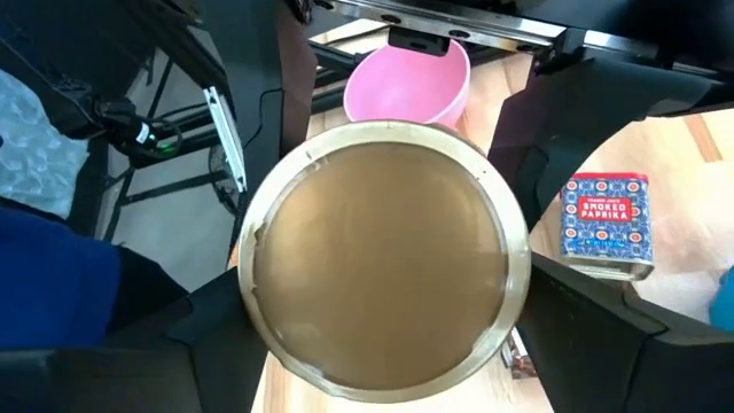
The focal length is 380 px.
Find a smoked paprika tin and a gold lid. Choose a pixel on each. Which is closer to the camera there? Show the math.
Smoked paprika tin: pixel (608, 225), depth ≈ 30.1 cm
Gold lid: pixel (384, 270), depth ≈ 7.5 cm
Compare the depths: 7.5 < 30.1
Closer to the camera: gold lid
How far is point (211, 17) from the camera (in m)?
0.090
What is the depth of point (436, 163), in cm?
7.5
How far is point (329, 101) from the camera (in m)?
0.557
